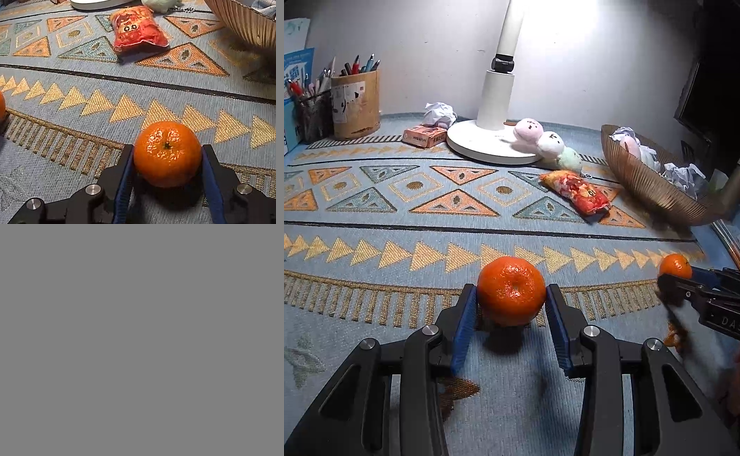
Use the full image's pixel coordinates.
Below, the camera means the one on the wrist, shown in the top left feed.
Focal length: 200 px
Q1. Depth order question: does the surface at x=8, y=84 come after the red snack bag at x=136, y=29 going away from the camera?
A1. Yes

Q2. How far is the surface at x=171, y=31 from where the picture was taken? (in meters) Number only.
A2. 0.210

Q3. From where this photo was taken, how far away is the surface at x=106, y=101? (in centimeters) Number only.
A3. 17.1

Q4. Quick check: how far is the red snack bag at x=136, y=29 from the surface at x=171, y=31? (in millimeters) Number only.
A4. 47

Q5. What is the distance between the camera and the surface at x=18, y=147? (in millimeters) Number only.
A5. 162

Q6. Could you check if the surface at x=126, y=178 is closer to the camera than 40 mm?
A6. No

